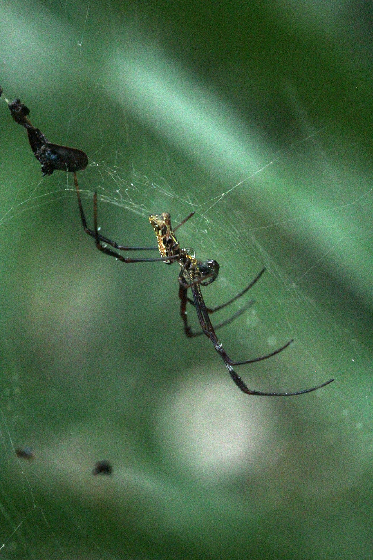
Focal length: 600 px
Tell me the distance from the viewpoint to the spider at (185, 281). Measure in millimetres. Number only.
140
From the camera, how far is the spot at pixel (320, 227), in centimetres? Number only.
12
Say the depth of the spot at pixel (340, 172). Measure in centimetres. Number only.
12
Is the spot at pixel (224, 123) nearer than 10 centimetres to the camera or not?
No
